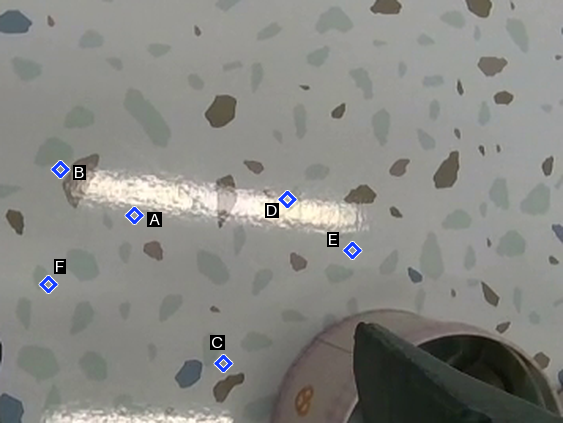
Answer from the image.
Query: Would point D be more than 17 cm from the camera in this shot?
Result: Yep.
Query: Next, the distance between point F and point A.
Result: Straight-line distance, point F to point A: 5.3 cm.
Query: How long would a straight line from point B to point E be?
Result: From point B to point E it is 16.2 cm.
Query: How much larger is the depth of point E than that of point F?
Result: Point E is more remote from the camera than point F by 6.5 cm.
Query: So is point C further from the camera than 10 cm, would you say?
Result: Yep.
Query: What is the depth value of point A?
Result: Point A has a depth from the camera of 29.8 cm.
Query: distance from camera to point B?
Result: In camera coordinates, point B has a depth of 28.5 cm.
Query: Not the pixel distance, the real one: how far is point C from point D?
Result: In the real scene, point C and point D are separated by 9.3 cm, point to point.
